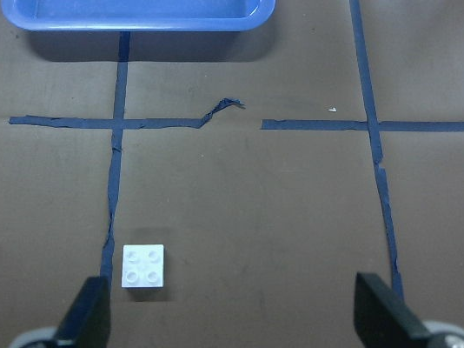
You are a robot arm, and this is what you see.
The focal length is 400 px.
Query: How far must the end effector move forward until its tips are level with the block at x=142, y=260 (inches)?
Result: 6.0
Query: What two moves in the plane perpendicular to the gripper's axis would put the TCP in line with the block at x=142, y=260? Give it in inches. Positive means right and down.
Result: (-2.2, 2.1)
